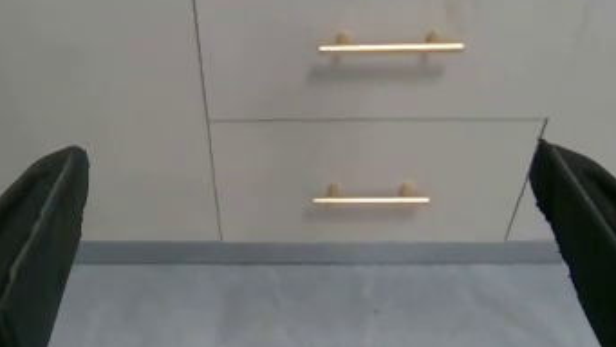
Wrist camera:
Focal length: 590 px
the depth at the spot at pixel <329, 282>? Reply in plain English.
It's 85.5 cm away.

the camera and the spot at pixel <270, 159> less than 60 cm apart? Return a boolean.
False

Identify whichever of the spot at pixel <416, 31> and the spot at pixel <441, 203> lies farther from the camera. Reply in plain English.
My answer is the spot at pixel <441, 203>.

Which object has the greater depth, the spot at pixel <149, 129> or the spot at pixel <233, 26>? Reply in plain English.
That would be the spot at pixel <149, 129>.

